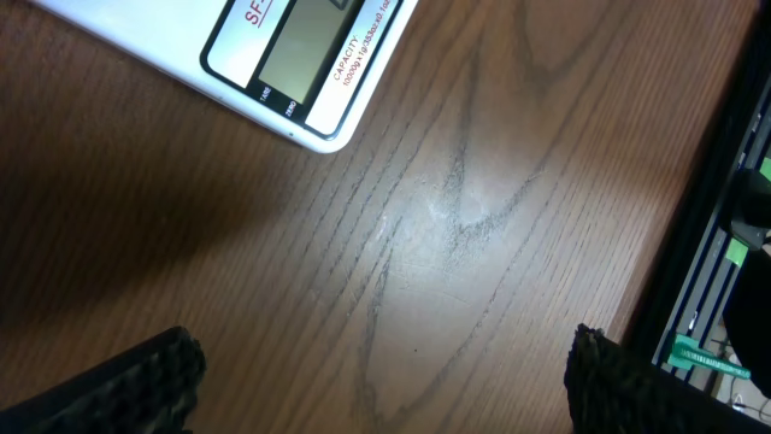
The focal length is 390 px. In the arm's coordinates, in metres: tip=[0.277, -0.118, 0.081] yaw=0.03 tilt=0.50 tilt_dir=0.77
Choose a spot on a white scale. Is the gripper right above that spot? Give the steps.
White scale: pixel (284, 58)
Spot straight below the gripper: (310, 267)
Error right in the image ≈ -0.012 m
Error up in the image ≈ 0.085 m
Image right, in the arm's axes = (cos(yaw), sin(yaw)) = (cos(0.03), sin(0.03)) = (1.000, 0.030)
Image up, in the arm's axes = (-sin(yaw), cos(yaw)) = (-0.030, 1.000)
Move = error right × image right + error up × image up = -0.012 × (1.000, 0.030) + 0.085 × (-0.030, 1.000) = (-0.015, 0.085) m
New position = tip + move = (0.277, -0.118) + (-0.015, 0.085) = (0.262, -0.033) m
Distance to move = √((-0.015)² + 0.085²) = 0.086 m
Lined up (within 0.02 m)? 0.086 ≥ 0.02, so no
